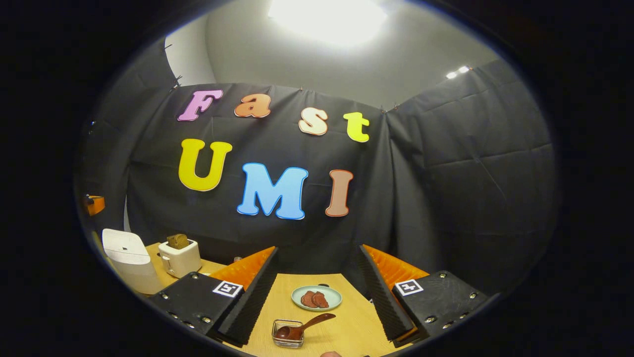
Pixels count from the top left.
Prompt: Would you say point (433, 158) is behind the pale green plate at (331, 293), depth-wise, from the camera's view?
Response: Yep.

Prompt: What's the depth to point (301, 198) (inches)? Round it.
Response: 35 inches, roughly.

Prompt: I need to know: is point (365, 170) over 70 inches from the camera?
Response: Nope.

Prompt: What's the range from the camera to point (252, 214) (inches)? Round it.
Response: It's 31 inches away.

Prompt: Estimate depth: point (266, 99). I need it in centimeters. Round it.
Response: The camera is 94 centimeters from point (266, 99).

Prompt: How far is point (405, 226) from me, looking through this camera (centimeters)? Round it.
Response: 74 centimeters from the camera.

